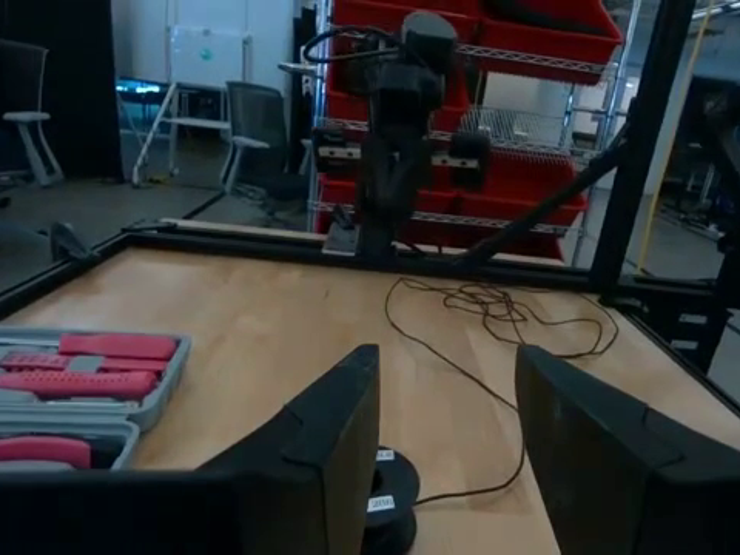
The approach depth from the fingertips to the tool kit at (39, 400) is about 21.0 cm.
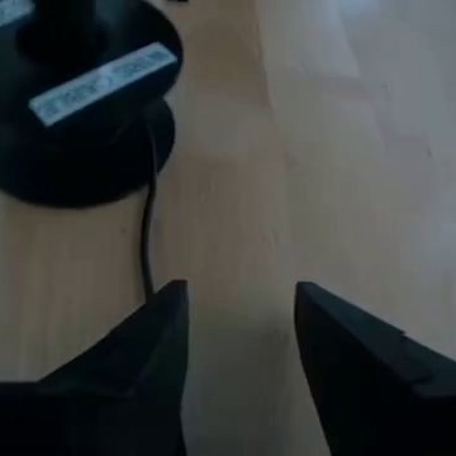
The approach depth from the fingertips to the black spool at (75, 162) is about 3.0 cm.
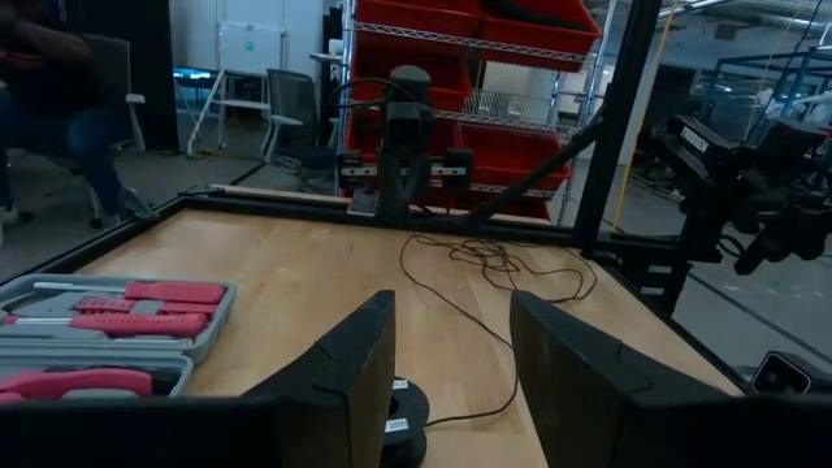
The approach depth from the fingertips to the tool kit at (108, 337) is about 20.7 cm.
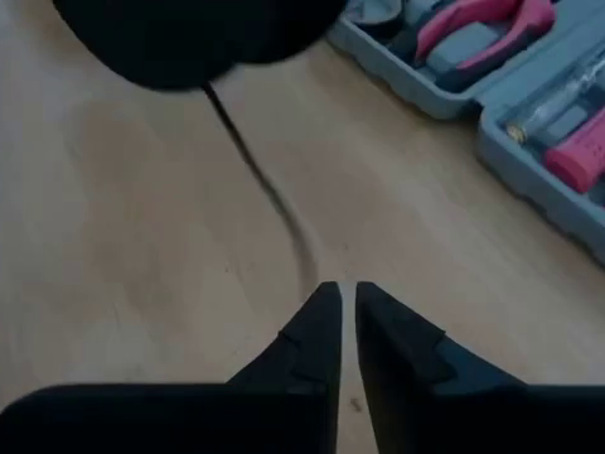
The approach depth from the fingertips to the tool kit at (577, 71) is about 14.0 cm.
